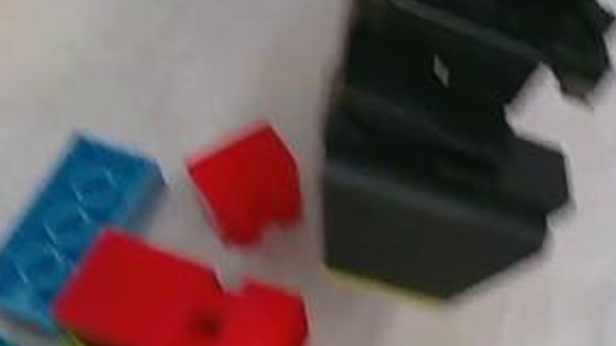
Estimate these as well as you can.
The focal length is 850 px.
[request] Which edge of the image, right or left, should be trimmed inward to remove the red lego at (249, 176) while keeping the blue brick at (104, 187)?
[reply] Right
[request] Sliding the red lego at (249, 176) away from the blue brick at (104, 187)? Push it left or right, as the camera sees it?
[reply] Right
